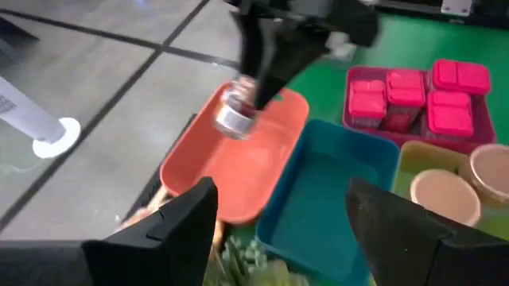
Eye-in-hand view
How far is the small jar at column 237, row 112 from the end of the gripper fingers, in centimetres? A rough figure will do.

15 centimetres.

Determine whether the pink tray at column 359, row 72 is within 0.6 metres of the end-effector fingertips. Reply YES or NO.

YES.

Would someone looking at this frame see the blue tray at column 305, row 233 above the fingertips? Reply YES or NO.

NO.

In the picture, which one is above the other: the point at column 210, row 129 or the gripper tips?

The point at column 210, row 129.

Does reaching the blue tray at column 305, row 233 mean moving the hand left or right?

Right.

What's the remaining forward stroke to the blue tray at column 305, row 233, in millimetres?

208 millimetres.

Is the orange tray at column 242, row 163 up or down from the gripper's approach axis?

Down.

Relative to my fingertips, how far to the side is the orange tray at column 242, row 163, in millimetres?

Left: 35 millimetres.

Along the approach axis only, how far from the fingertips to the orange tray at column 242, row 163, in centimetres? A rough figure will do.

31 centimetres.

